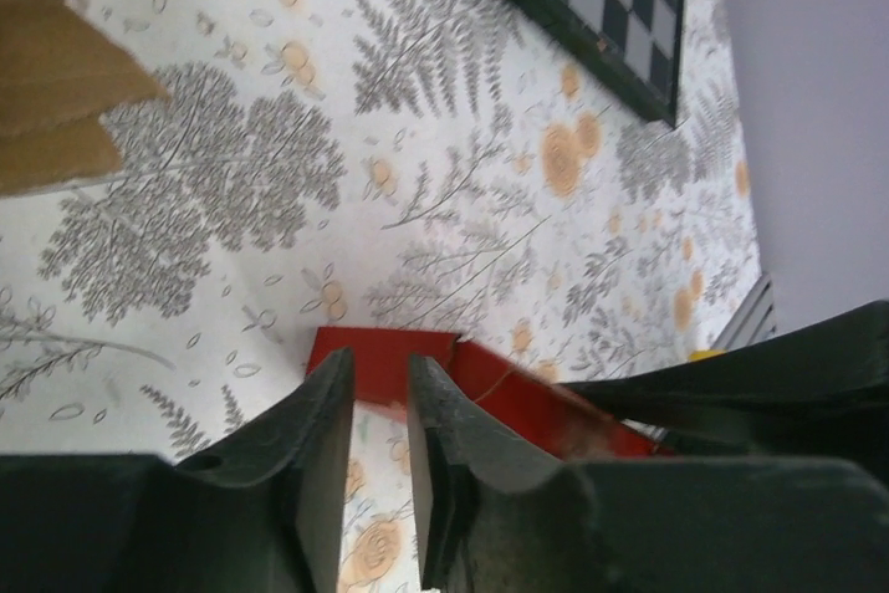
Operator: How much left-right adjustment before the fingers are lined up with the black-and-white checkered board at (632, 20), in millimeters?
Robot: Approximately 169 millimeters to the right.
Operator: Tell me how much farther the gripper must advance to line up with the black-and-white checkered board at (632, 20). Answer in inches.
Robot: Approximately 11.7 inches.
